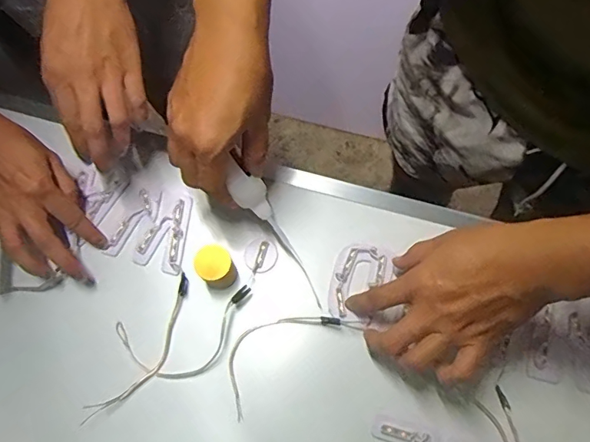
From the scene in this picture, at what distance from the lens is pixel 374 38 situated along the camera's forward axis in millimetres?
1338

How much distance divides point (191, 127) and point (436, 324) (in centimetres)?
24.5

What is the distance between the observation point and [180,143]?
1.264ft

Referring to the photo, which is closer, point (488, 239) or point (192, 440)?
point (488, 239)

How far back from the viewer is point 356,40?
1326mm

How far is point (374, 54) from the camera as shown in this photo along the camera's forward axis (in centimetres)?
136.0

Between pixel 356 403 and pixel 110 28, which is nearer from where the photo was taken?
pixel 110 28

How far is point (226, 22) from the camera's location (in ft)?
1.14

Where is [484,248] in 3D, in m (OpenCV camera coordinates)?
(0.144, 0.021, 0.365)

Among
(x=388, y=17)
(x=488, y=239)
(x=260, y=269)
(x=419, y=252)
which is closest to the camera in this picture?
(x=488, y=239)

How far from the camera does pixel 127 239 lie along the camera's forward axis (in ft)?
1.60

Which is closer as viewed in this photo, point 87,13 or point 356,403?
point 87,13

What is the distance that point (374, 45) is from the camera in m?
1.35

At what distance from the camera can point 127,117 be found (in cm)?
41.7

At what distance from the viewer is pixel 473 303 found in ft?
1.21

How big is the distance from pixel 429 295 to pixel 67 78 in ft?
1.12

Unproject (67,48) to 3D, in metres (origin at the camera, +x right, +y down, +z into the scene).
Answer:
(-0.181, -0.137, 0.383)

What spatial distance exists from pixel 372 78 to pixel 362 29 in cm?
14.4

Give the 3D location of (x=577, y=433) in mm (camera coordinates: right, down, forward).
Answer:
(242, 183, 412)

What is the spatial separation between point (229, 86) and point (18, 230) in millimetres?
229

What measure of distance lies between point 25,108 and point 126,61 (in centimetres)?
20.3

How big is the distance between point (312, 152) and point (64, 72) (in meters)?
1.02

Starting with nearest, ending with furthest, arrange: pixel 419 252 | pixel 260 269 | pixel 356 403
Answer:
pixel 419 252 → pixel 260 269 → pixel 356 403
